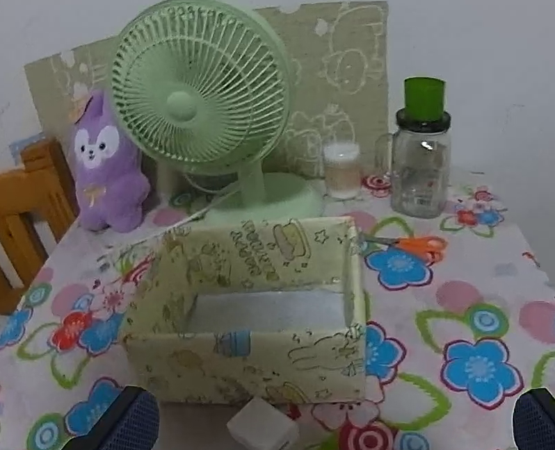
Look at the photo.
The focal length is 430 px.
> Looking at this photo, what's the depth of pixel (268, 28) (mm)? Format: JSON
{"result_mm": 399}
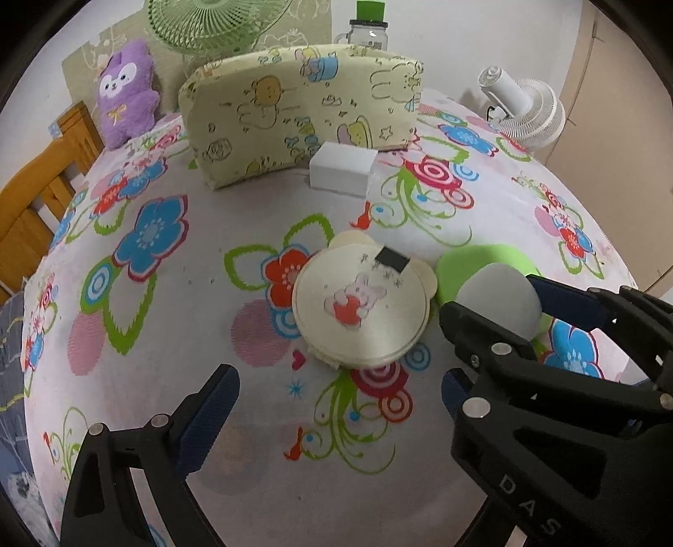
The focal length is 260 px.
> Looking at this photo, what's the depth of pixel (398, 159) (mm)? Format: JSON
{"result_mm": 220}
